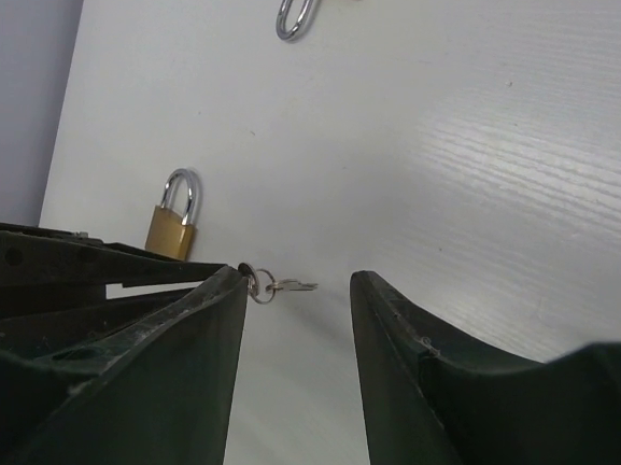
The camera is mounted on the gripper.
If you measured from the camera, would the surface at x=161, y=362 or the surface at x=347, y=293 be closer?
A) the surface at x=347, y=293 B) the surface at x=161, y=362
B
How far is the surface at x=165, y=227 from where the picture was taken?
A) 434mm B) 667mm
A
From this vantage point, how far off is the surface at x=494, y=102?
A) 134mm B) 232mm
B
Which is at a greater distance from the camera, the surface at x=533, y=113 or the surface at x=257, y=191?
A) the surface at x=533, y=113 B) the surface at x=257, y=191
B
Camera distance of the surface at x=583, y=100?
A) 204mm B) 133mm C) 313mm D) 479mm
A
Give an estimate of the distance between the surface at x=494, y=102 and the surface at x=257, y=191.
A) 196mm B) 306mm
A
